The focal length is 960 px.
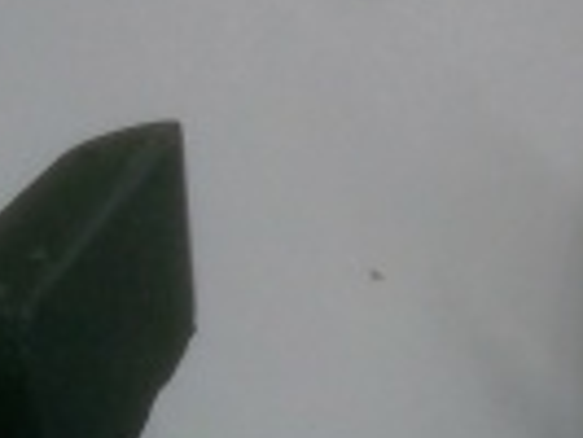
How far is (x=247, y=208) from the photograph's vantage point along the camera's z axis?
0.219 m

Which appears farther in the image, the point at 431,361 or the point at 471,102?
the point at 471,102

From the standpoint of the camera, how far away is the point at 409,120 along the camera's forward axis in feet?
0.711

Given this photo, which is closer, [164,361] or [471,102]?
[164,361]

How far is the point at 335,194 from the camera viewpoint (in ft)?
0.702

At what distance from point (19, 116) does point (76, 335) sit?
183mm

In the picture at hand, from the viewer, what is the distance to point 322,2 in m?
0.240

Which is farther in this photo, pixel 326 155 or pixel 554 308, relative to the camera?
pixel 326 155

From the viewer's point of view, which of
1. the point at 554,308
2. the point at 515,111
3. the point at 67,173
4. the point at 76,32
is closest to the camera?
the point at 67,173

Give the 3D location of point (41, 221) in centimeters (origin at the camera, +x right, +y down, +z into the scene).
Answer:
(-2.0, 0.0, 8.3)

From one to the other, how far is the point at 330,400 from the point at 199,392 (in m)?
0.028

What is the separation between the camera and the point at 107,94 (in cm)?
24.5

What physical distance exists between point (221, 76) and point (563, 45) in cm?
8.4

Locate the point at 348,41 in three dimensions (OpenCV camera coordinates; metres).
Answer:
(0.014, -0.044, 0.232)

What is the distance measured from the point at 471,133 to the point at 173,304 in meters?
0.127

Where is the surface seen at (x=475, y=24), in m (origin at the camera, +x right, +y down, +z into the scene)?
(0.044, -0.047, 0.224)

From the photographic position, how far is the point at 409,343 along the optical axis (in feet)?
0.636

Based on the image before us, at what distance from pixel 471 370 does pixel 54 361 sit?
4.96 inches

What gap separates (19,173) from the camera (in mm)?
242

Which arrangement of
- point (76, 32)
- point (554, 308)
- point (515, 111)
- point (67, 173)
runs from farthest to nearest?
point (76, 32) → point (515, 111) → point (554, 308) → point (67, 173)

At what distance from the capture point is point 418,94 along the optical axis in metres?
0.219

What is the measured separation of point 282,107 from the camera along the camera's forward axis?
0.750ft
